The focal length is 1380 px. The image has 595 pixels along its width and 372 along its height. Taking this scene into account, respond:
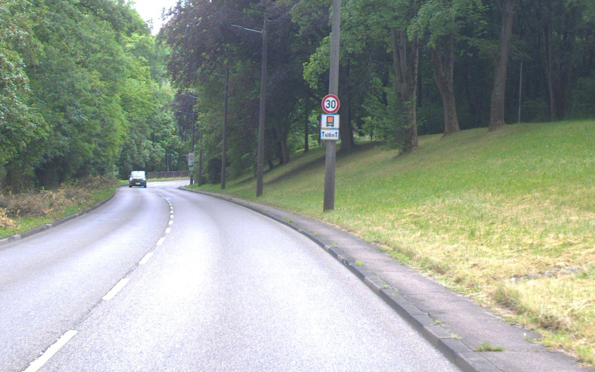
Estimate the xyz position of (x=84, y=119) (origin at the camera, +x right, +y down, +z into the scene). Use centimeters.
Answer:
(-1108, -342, 7183)

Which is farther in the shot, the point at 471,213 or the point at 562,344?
the point at 471,213

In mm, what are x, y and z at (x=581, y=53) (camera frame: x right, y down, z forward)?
(15725, -7323, 76980)

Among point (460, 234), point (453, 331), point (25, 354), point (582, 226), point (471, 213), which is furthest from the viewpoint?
point (471, 213)

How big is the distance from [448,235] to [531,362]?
595 inches

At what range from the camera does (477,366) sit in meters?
10.5

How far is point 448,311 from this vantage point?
1441 cm

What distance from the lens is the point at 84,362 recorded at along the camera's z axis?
1106 cm

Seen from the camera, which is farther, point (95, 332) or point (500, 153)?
point (500, 153)

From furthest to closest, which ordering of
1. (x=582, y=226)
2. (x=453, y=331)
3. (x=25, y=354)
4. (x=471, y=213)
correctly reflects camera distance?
1. (x=471, y=213)
2. (x=582, y=226)
3. (x=453, y=331)
4. (x=25, y=354)

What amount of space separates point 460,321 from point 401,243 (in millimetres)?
13257

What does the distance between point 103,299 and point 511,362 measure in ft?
22.9

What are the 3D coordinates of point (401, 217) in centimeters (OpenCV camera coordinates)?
(256, 77, 3418)

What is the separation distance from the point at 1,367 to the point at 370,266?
1111 centimetres

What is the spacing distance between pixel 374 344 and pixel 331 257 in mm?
12020

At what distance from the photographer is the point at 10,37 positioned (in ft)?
116

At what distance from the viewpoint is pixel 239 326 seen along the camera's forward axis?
13.7 metres

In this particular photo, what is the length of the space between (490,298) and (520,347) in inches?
180

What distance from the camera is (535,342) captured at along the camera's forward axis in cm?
1194

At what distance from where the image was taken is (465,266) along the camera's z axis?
64.0ft

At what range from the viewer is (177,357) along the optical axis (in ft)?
37.8

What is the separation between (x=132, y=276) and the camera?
19.9m
